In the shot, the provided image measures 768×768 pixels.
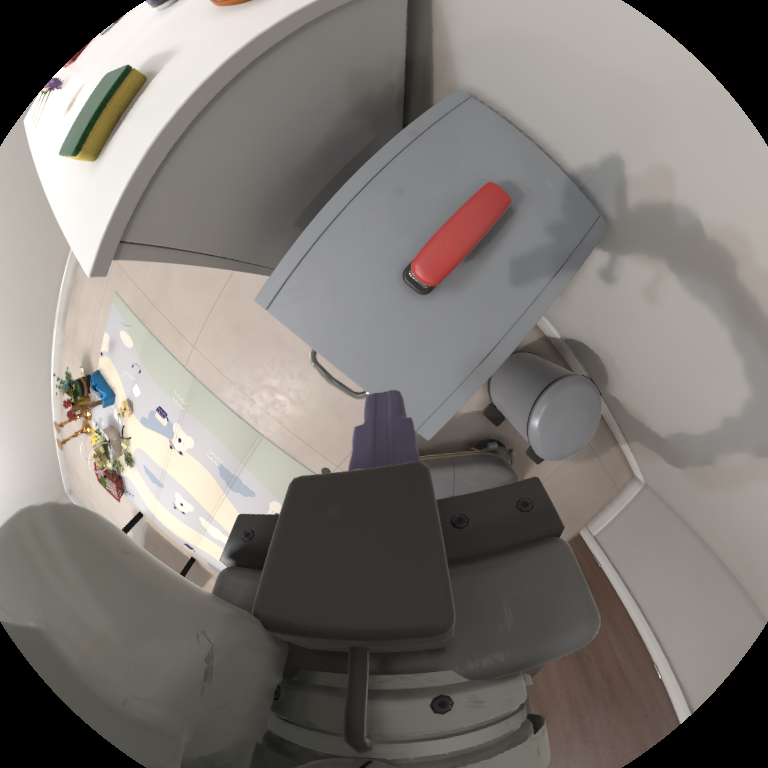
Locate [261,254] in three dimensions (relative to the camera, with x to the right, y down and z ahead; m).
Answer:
(-0.202, -0.214, 0.384)

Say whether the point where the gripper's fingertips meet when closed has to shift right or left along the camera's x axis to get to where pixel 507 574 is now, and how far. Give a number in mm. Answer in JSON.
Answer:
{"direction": "right", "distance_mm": 24}

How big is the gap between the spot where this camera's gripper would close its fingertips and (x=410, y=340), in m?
0.160

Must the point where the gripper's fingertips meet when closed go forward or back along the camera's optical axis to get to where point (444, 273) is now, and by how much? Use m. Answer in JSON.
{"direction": "forward", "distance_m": 0.068}

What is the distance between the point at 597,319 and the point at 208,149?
0.764 meters

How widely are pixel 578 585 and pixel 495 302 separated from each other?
0.972 feet

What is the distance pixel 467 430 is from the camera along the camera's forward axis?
1007 millimetres

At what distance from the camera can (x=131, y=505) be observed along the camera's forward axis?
132.7 cm

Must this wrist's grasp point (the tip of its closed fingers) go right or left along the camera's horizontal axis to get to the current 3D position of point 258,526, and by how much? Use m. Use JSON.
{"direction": "left", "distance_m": 0.040}

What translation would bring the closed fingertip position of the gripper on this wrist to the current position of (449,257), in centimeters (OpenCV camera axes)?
(5.6, -12.9, 6.2)

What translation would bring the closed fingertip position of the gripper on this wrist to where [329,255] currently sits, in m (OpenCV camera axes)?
(-0.063, -0.159, 0.119)

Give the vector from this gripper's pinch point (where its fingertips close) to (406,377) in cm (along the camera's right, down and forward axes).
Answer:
(2.4, -2.4, 15.6)

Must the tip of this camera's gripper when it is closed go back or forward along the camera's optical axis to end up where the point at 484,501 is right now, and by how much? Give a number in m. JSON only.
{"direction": "back", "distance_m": 0.093}

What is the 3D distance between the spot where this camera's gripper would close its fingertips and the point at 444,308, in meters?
0.178

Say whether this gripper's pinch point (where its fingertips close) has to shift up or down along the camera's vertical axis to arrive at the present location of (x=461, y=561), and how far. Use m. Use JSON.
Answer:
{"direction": "down", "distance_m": 0.025}

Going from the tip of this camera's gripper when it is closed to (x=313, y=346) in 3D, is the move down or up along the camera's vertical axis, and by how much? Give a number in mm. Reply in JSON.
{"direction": "up", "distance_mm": 60}

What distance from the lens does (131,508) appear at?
1.340m

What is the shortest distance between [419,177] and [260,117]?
0.186m

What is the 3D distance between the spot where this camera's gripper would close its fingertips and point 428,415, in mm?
178

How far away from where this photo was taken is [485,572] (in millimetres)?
46
